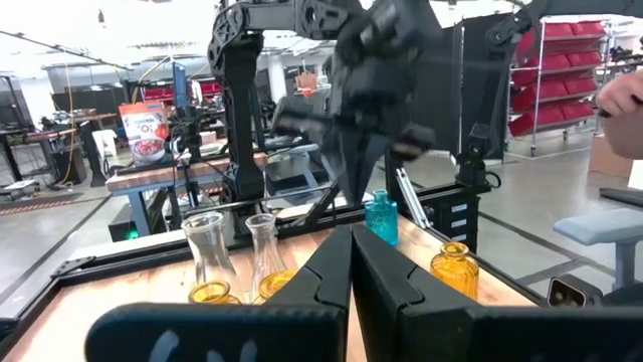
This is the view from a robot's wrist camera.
1. Is the surface at <63, 177> nearer than 680 cm to the camera or not?
yes
2. How much further from the camera does the surface at <499, 264> appear to be than the surface at <72, 299> in centimeters? No need to be exact. Just the number.
146
3. Camera distance of the surface at <531, 337> in centimeters? No need to be exact. Just the number.
4
